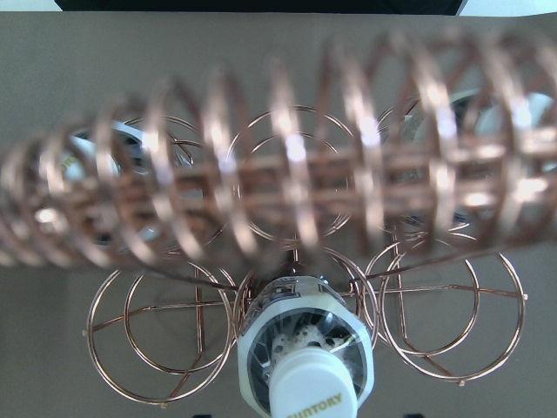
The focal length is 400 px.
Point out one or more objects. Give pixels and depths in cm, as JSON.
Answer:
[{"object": "cap", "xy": [313, 391], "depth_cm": 13.7}]

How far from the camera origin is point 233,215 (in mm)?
178

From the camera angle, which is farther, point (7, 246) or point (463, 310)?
point (463, 310)

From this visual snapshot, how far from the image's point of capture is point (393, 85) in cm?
37.3

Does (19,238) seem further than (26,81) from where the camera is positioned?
No

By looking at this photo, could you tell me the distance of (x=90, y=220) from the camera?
19.5 cm

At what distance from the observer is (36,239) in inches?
7.81

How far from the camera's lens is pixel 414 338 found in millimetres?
354

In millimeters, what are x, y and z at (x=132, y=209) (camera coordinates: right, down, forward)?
(-65, -1, 180)

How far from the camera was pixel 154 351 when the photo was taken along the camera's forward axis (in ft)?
1.158

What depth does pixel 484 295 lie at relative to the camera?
35.8 cm

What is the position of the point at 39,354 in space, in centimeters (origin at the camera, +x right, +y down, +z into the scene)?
(-20.9, 12.6, 35.3)

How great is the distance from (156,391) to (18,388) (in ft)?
0.395

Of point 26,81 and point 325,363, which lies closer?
point 325,363

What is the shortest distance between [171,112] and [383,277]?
9.46 inches

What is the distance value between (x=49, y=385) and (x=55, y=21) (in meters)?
0.332

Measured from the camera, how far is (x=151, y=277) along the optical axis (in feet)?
1.178

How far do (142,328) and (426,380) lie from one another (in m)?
0.252
